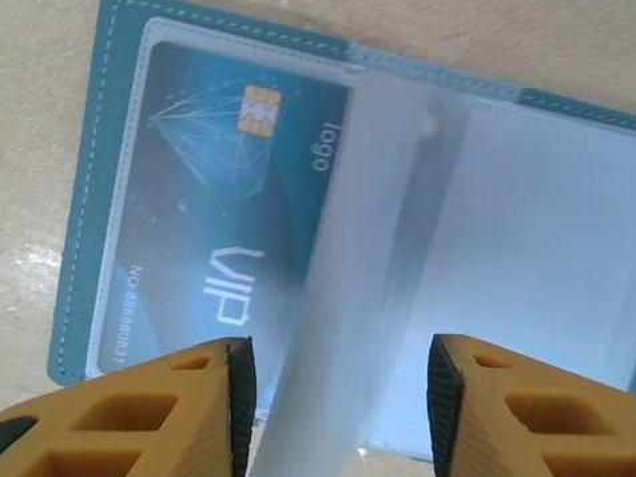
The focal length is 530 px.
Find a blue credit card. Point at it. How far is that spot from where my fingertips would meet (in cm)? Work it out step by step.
Where the fingertips would meet: pixel (342, 360), depth ≈ 9.4 cm
Blue credit card: pixel (237, 139), depth ≈ 12.3 cm
Ahead = object depth − fingertip depth = 12.3 − 9.4 = 2.9 cm
Right of the fingertips ≈ -2.5 cm
Down from the fingertips ≈ -4.1 cm
Total distance = √(ahead² + right² + down²) = √(2.9² + (-2.5)² + (-4.1)²) = 5.6 cm
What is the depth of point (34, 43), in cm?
12.8
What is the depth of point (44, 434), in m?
0.06
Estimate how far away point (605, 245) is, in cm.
13.4
